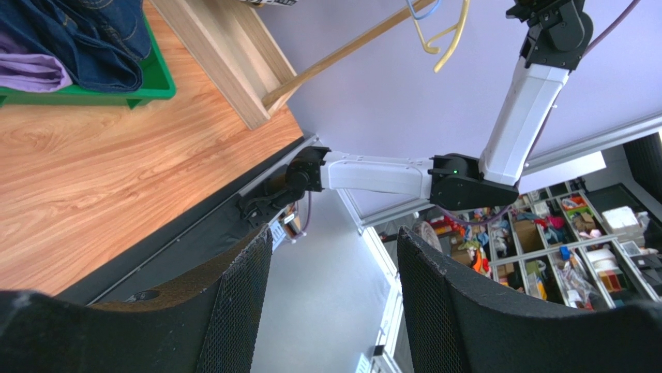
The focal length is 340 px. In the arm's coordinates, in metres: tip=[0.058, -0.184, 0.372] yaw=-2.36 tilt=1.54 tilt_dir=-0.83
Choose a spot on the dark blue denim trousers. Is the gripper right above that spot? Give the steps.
Dark blue denim trousers: pixel (88, 31)
Going straight down, the gripper lands at: (24, 341)
Error right in the image ~ -0.114 m (measured parallel to the ground, though from here the point appears right of the landing spot)
Error up in the image ~ 0.305 m
Image right, in the arm's axes = (cos(yaw), sin(yaw)) = (cos(-2.36), sin(-2.36)) = (-0.710, -0.704)
Image up, in the arm's axes = (-sin(yaw), cos(yaw)) = (0.704, -0.710)
Move = error right * image right + error up * image up = -0.114 * (-0.710, -0.704) + 0.305 * (0.704, -0.710) = (0.296, -0.136) m
Target = tip + move = (0.058, -0.184) + (0.296, -0.136) = (0.354, -0.320) m
Distance to move = sqrt(0.296**2 + (-0.136)**2) = 0.326 m
Lined up (within 0.02 m)? 0.326 >= 0.02, so no
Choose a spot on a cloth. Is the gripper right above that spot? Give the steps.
Cloth: pixel (33, 73)
Going straight down, the gripper lands at: (24, 341)
Error right in the image ~ -0.125 m (measured parallel to the ground, though from here the point appears right of the landing spot)
Error up in the image ~ 0.230 m
Image right, in the arm's axes = (cos(yaw), sin(yaw)) = (cos(-2.36), sin(-2.36)) = (-0.710, -0.704)
Image up, in the arm's axes = (-sin(yaw), cos(yaw)) = (0.704, -0.710)
Move = error right * image right + error up * image up = -0.125 * (-0.710, -0.704) + 0.230 * (0.704, -0.710) = (0.251, -0.075) m
Target = tip + move = (0.058, -0.184) + (0.251, -0.075) = (0.309, -0.259) m
Distance to move = sqrt(0.251**2 + (-0.075)**2) = 0.262 m
Lined up (within 0.02 m)? 0.262 >= 0.02, so no
